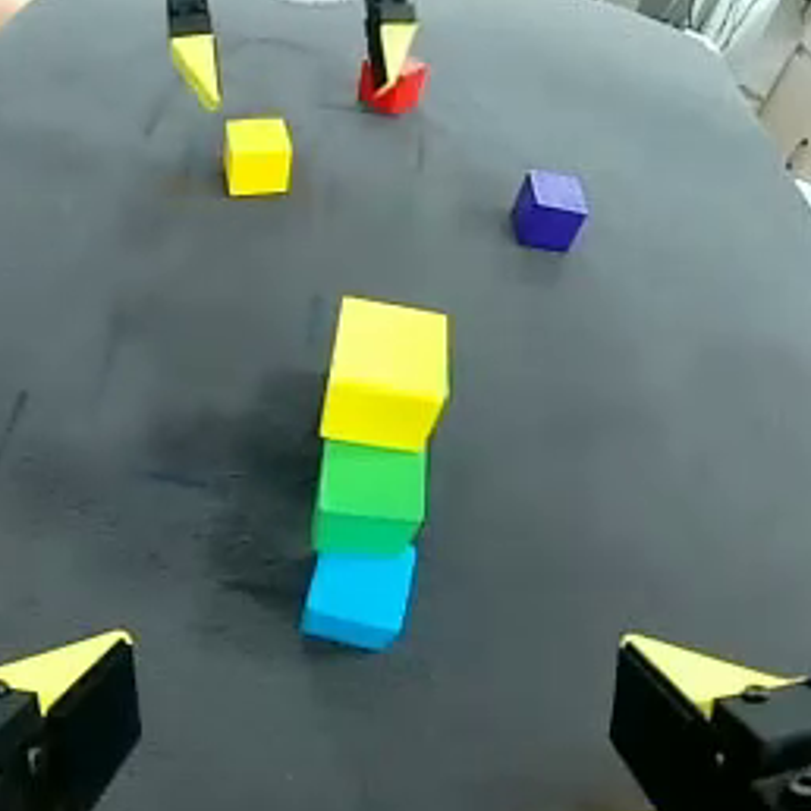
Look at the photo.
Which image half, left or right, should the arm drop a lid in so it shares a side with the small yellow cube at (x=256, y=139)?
left
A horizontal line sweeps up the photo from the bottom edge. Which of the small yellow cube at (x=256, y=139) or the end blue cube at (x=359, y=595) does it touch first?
the end blue cube
